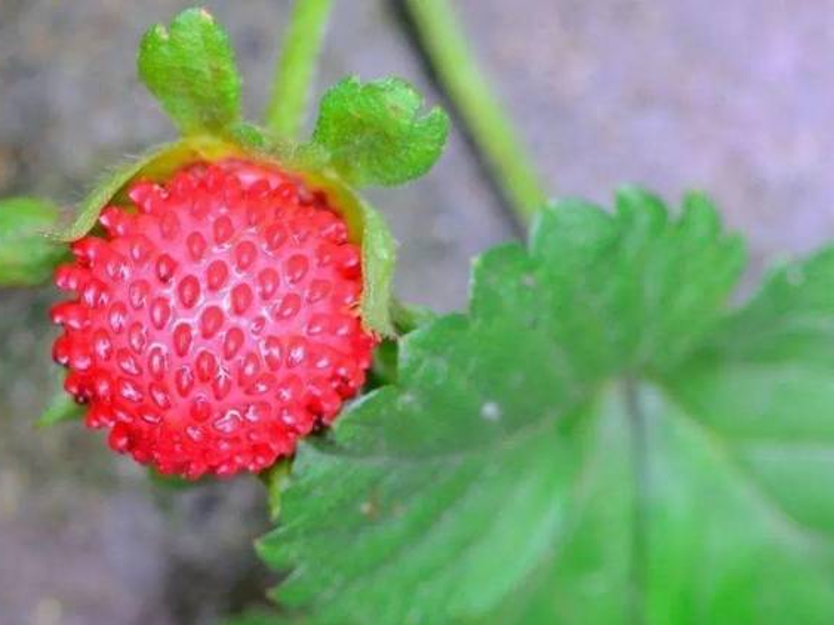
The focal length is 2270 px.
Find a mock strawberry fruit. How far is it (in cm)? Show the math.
Pixel: (212, 320)
Opposite edges: (94, 427), (328, 208)
Apparent size = sqrt((328 - 94)^2 + (427 - 208)^2) = 320 px
Actual size ≈ 1.2 cm
Distance from the camera = focal length * actual size / apparent size = 2270 * 1.2 / 320 = 8.5 cm
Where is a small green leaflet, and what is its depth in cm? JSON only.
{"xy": [379, 132], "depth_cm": 8.5}
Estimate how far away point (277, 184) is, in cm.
8.8
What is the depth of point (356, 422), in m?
0.091
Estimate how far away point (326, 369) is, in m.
0.087
